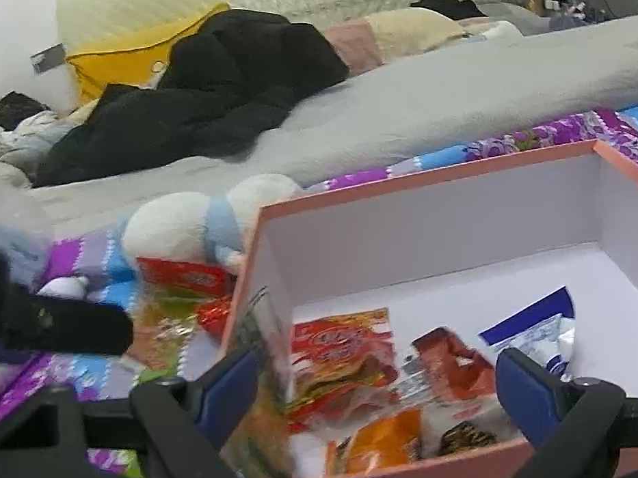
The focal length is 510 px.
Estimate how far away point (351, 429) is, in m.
0.353
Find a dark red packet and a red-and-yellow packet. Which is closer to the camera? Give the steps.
Dark red packet: pixel (455, 370), depth ≈ 35.1 cm
Red-and-yellow packet: pixel (345, 352), depth ≈ 42.0 cm
Depths: 35.1 < 42.0
Closer to the camera: dark red packet
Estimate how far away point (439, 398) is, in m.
0.340
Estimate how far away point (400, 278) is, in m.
0.517
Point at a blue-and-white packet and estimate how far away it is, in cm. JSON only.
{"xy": [540, 335], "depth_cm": 35.8}
